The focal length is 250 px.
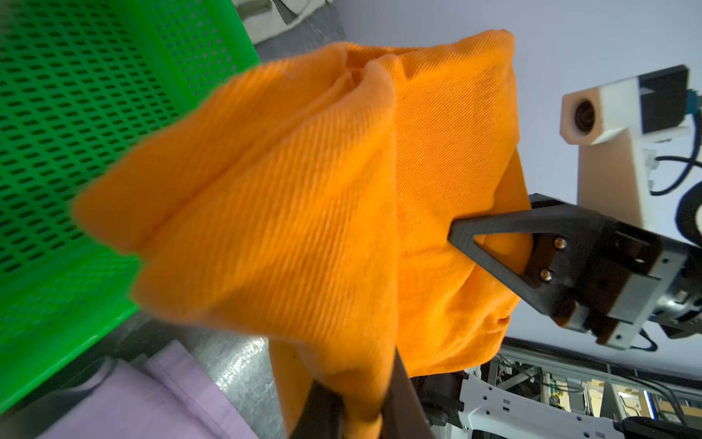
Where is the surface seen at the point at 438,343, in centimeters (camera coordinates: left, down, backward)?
(-5.9, 8.2, -16.9)

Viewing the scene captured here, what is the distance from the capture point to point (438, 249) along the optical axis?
14.8cm

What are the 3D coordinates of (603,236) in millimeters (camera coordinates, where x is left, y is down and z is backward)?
(-126, 9, -123)

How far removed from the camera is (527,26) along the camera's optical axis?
0.387 meters

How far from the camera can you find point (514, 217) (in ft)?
0.440

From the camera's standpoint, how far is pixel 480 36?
12.1 cm

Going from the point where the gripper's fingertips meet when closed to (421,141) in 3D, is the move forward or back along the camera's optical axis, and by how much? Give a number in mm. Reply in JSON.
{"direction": "forward", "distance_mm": 27}

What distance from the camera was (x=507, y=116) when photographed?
0.416 ft

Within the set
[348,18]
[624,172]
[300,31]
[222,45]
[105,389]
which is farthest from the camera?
[348,18]

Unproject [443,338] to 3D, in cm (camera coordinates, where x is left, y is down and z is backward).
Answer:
(-6.3, 7.8, -16.9)

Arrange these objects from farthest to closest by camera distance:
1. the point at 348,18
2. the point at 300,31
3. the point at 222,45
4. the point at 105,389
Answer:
the point at 348,18 → the point at 300,31 → the point at 222,45 → the point at 105,389

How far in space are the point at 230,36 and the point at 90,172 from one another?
0.159 meters

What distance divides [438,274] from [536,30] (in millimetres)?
455

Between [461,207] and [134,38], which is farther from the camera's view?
[134,38]

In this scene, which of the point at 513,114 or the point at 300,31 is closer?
the point at 513,114

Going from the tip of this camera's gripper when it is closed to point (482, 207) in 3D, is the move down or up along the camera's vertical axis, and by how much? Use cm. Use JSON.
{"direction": "up", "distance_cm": 5.6}

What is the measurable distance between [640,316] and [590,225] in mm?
41

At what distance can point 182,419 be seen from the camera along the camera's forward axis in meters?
0.205

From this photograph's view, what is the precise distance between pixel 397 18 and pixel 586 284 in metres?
0.487

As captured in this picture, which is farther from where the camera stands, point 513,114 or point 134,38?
point 134,38

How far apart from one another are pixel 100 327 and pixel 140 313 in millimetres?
103

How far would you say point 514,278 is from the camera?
0.138m

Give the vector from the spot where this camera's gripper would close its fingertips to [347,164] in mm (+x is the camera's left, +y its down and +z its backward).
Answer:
(1, -62, 38)

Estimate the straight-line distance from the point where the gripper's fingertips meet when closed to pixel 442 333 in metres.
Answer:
0.098

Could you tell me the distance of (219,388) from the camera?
26.7cm

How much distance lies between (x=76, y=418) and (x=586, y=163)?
34.6cm

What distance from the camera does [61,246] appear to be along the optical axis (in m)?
0.185
